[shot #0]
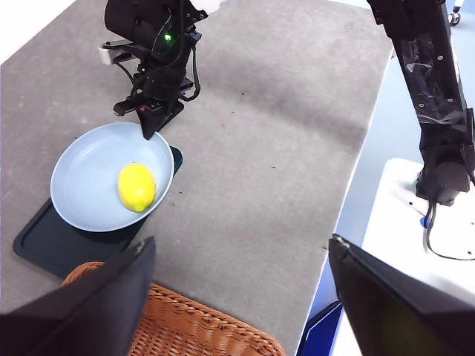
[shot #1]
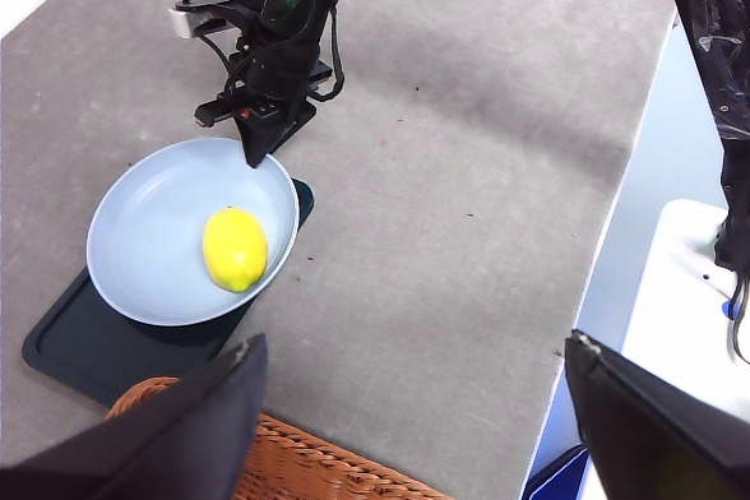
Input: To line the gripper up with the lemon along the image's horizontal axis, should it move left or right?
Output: left
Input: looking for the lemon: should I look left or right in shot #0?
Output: left
